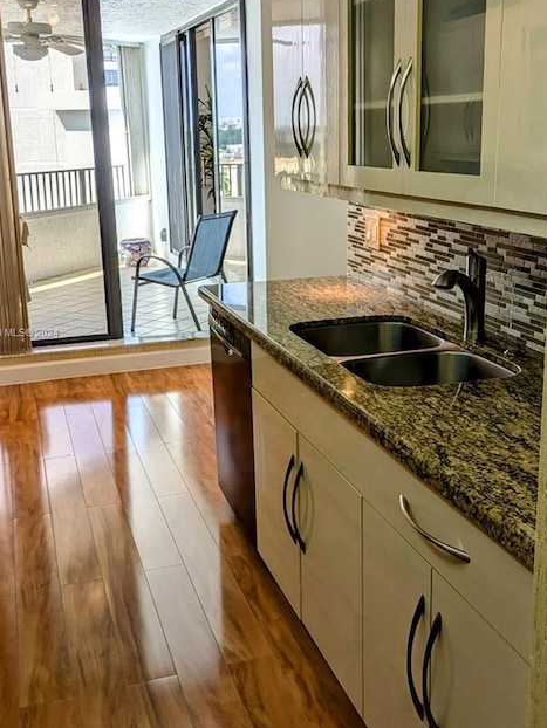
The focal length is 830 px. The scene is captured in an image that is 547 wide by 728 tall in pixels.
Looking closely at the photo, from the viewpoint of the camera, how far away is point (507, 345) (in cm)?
234

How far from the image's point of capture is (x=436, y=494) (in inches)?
61.0

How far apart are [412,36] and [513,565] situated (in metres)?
1.41

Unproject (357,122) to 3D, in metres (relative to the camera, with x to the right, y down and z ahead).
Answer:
(0.26, -0.75, 2.57)

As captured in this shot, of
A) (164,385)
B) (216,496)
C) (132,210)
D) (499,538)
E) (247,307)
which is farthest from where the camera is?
(132,210)

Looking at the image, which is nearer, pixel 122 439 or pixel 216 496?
pixel 216 496

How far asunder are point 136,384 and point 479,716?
156 inches

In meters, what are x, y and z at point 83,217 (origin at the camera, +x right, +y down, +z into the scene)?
(-1.23, -0.95, 5.36)

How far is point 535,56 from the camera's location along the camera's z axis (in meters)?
1.61

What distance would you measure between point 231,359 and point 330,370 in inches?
35.9

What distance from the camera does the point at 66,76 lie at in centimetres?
510

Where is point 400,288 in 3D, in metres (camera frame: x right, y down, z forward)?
(0.47, -0.28, 3.05)

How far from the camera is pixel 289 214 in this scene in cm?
519

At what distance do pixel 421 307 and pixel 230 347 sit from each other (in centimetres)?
69

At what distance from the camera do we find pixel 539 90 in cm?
161

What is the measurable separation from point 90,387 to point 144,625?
2631 millimetres

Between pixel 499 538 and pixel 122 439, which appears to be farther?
pixel 122 439

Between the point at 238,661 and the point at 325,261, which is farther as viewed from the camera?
the point at 325,261

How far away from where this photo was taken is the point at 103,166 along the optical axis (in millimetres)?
5210

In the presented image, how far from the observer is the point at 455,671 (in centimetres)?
155

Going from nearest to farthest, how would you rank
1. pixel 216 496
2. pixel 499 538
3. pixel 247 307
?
pixel 499 538
pixel 247 307
pixel 216 496

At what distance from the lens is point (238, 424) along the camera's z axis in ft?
9.93

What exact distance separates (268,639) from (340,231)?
2824mm
